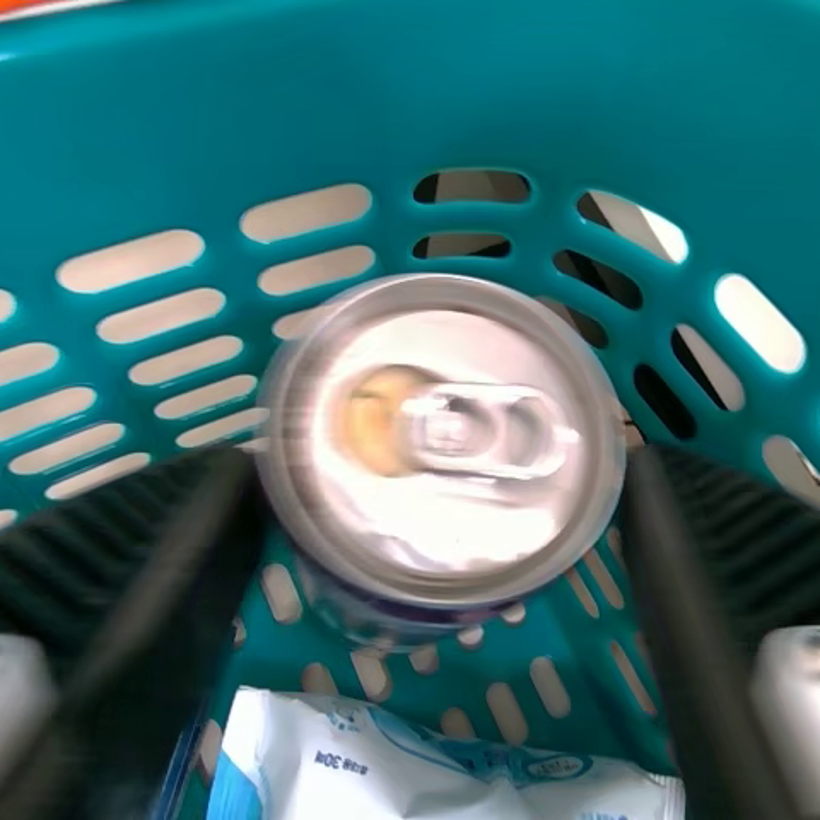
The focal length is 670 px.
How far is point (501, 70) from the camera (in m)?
0.114
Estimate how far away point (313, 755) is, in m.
0.170
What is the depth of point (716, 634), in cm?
7.7
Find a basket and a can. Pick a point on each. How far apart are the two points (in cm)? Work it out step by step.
Basket: pixel (335, 103), depth ≈ 11.1 cm
Can: pixel (439, 532), depth ≈ 9.9 cm
Gap across the image ≈ 7.2 cm
Depth gap = 11.1 - 9.9 = 1.2 cm
Distance = sqrt(gap across the image^2 + depth gap^2) = sqrt(7.2^2 + 1.2^2) = 7.3 cm
